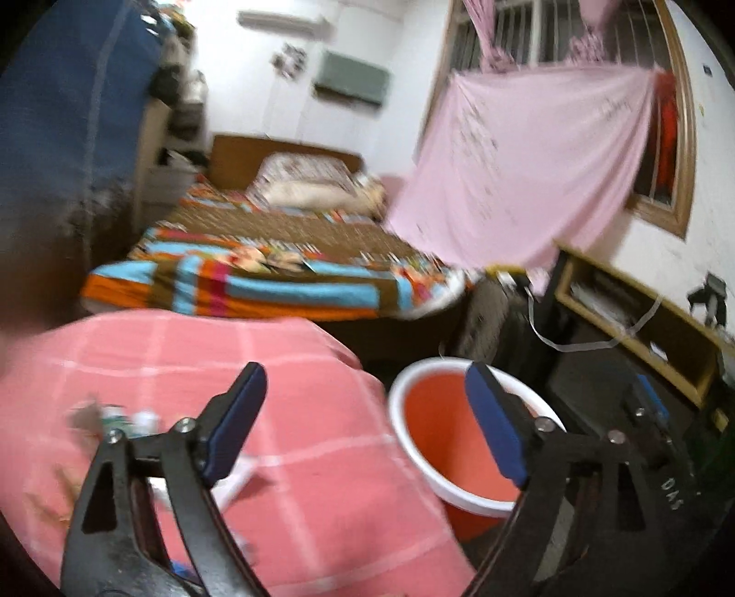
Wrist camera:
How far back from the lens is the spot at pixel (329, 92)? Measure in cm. 206.2 centimetres
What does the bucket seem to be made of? The bucket seems to be made of plastic.
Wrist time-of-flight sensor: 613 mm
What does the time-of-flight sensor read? 613 mm
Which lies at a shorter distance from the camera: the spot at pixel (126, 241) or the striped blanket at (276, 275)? the striped blanket at (276, 275)
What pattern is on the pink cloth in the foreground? It has a pattern of pale crossing lines forming large checks.
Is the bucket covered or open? The bucket is open at the top.
